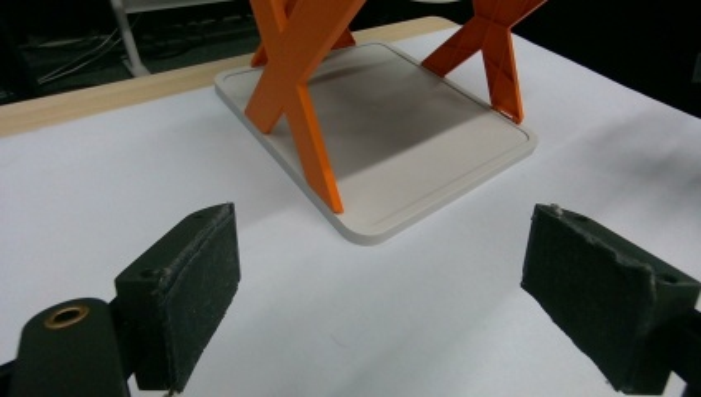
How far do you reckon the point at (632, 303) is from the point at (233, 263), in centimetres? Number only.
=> 8.8
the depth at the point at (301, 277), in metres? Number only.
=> 0.234
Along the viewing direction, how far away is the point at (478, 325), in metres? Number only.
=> 0.226
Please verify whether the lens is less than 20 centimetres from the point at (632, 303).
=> yes
